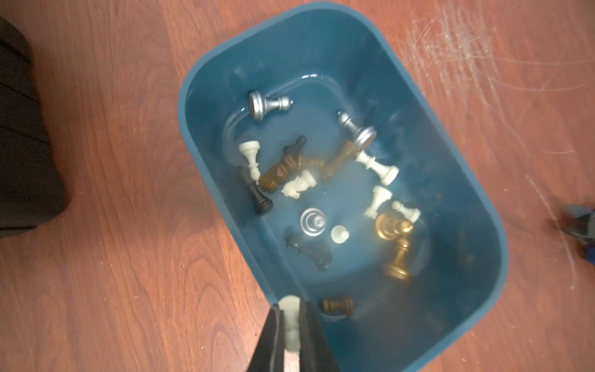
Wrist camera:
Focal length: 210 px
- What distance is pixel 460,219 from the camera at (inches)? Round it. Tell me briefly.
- The z-distance from the camera to pixel 460,219 is 7 in.
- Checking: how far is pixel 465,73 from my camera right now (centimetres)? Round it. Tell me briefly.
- Measured from the camera, pixel 465,73 is 24 cm away.
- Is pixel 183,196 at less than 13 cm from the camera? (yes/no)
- No.
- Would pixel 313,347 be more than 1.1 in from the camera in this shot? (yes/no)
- Yes.
